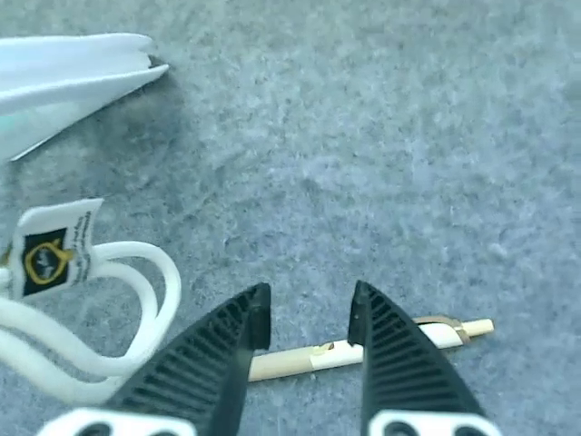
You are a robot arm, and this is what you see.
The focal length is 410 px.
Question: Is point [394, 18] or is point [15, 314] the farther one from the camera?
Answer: point [394, 18]

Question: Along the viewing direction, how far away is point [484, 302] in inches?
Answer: about 6.8 inches

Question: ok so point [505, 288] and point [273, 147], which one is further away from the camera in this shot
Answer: point [273, 147]

